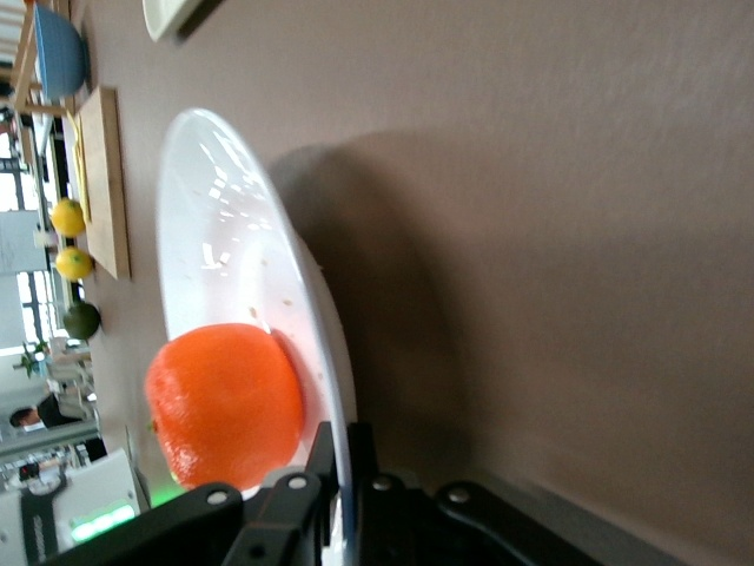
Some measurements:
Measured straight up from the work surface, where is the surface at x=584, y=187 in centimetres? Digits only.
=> 0.0
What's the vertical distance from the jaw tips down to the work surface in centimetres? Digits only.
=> 1.9
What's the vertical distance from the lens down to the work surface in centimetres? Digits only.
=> 10.3
